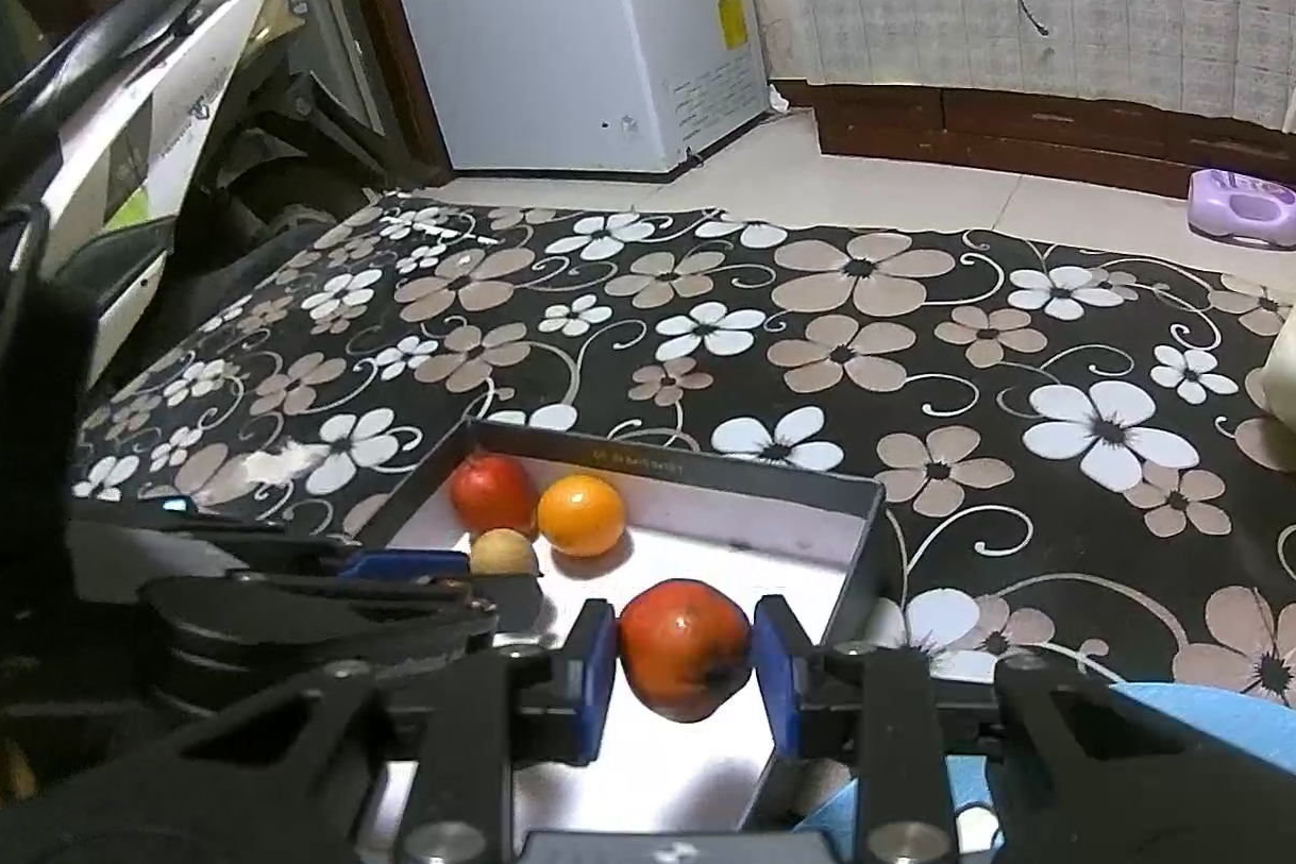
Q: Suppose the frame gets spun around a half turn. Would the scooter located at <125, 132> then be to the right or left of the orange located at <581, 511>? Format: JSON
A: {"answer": "right"}
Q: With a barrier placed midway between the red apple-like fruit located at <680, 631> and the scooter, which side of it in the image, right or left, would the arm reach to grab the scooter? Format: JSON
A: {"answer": "left"}
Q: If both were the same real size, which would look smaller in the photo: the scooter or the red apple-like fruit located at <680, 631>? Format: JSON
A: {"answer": "the scooter"}
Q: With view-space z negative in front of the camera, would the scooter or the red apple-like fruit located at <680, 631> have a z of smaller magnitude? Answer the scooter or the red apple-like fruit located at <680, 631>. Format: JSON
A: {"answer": "the red apple-like fruit"}
